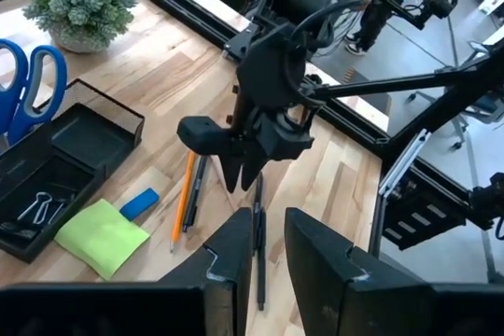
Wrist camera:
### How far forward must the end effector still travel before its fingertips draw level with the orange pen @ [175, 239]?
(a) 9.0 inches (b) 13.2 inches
a

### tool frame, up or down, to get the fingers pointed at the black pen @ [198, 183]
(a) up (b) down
b

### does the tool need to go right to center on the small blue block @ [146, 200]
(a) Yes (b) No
b

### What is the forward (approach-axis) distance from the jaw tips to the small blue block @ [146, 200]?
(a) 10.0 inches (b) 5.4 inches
a

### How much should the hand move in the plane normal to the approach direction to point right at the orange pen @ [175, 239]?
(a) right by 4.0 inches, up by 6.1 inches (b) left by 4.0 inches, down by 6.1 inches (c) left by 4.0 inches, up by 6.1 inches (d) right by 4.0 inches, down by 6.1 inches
b

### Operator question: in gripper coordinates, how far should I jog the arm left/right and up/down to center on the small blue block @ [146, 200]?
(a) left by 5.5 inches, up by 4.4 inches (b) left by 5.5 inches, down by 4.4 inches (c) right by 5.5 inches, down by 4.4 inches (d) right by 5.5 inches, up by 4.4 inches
b

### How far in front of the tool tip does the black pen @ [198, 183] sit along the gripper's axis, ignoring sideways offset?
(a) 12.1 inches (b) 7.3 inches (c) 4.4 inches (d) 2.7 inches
a

